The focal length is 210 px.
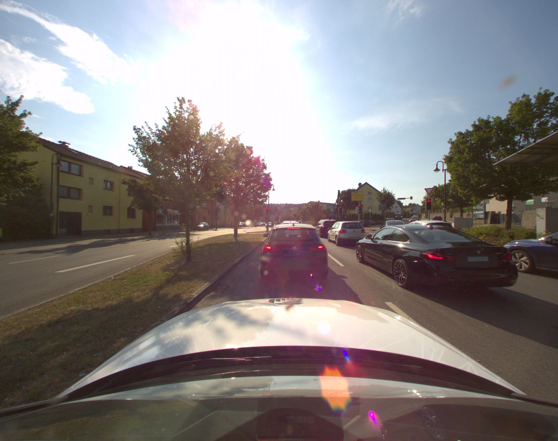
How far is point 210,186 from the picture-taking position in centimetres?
666

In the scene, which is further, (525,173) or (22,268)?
(525,173)

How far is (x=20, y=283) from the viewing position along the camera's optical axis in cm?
529

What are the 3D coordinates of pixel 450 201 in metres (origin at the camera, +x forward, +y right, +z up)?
(23.77, 19.12, 2.06)

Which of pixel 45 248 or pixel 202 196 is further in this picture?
pixel 45 248

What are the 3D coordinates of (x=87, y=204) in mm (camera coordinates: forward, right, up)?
(20371, -19021, 1378)

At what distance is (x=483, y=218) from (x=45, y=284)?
5239cm

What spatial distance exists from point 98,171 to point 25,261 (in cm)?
1671

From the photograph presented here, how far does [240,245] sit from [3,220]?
671 inches

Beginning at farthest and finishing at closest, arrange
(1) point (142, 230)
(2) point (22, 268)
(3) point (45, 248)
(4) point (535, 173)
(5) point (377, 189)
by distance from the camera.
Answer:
(5) point (377, 189) > (1) point (142, 230) > (3) point (45, 248) > (4) point (535, 173) > (2) point (22, 268)

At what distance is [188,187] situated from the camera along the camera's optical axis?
6266mm

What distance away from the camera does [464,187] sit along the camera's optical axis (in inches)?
537

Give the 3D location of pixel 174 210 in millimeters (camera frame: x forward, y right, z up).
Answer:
(31281, -16169, 1338)

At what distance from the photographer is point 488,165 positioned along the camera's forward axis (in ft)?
42.1

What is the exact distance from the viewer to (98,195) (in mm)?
21414

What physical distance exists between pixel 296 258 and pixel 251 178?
11039 millimetres

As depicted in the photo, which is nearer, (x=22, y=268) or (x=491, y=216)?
(x=22, y=268)

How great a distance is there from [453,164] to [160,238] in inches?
968

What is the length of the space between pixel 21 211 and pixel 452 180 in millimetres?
30962

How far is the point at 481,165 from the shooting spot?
12794 mm

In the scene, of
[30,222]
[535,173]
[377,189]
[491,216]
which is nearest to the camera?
[535,173]

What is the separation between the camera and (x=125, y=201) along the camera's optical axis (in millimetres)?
25092

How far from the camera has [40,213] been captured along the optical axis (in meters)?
16.7
